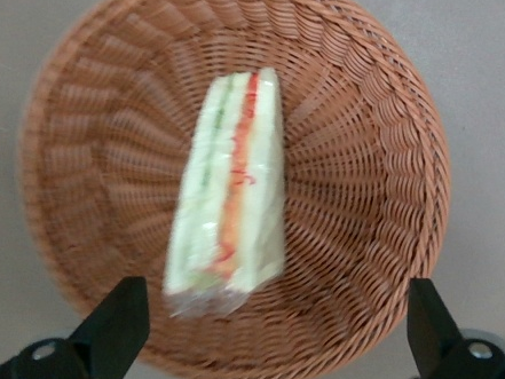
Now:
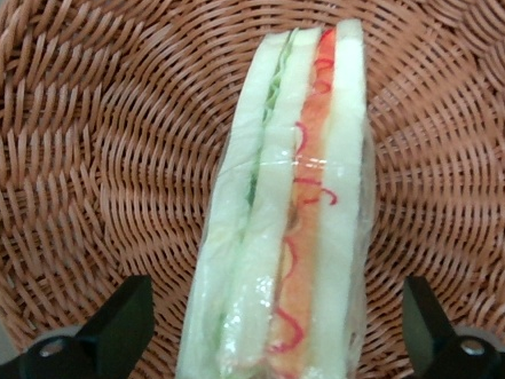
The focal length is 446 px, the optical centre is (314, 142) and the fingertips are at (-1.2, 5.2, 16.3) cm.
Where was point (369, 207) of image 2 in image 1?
[275, 185]
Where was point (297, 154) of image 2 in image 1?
[232, 156]
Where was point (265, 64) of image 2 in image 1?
[214, 99]
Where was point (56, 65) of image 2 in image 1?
[76, 102]
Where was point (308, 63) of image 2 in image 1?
[241, 98]
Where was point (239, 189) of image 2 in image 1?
[198, 178]
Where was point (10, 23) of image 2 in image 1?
[47, 78]
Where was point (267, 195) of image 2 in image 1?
[213, 180]
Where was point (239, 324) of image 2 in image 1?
[198, 249]
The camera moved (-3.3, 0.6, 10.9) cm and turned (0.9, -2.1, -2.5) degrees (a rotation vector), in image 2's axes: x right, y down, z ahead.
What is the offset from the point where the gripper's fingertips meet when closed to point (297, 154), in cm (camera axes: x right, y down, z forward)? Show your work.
Same point in image 1: (232, 156)
Lens distortion: small
Without the rotation = (232, 156) rotated by (-0.9, 2.1, 2.5) degrees = (248, 160)
Parallax in x = 248 − 297 = -49 px
Pixels from centre = 248 − 314 = -66 px
Depth = (focal length × move right − pixels from centre × move ahead) / parallax = (446 × (-3.3) − (-66) × 10.9) / (-49) = (-1471.8 − (-719.4)) / (-49) = -752.4 / (-49) = 15.4 cm
Right of the camera = (x − centre x) × depth / focal length = (297 − 314) × 15.4 / 446 = -0.6 cm
Down from the camera = (y − centre y) × depth / focal length = (154 − 142) × 15.4 / 446 = 0.4 cm
Offset = (right, down, depth) − fingertips = (-0.6, 0.4, 15.4) − (-1.2, 5.2, 16.3) = (0.6, -4.8, -0.9) cm
Would closing now pinch that exact spot? no
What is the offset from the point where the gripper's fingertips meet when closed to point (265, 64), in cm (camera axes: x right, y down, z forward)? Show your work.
Same point in image 1: (214, 99)
Lens distortion: small
Without the rotation = (214, 99) rotated by (-0.9, 2.1, 2.5) degrees = (233, 102)
Parallax in y = 102 − 64 = 38 px
Pixels from centre = 102 − 142 = -40 px
Depth = (focal length × move down − pixels from centre × move ahead) / parallax = (446 × 0.6 − (-40) × 10.9) / 38 = (267.6 − (-436)) / 38 = 703.6 / 38 = 18.5 cm
Right of the camera = (x − centre x) × depth / focal length = (265 − 314) × 18.5 / 446 = -2.0 cm
Down from the camera = (y − centre y) × depth / focal length = (64 − 142) × 18.5 / 446 = -3.2 cm
Offset = (right, down, depth) − fingertips = (-2.0, -3.2, 18.5) − (-1.2, 5.2, 16.3) = (-0.8, -8.4, 2.2) cm
Would closing now pinch that exact spot? no
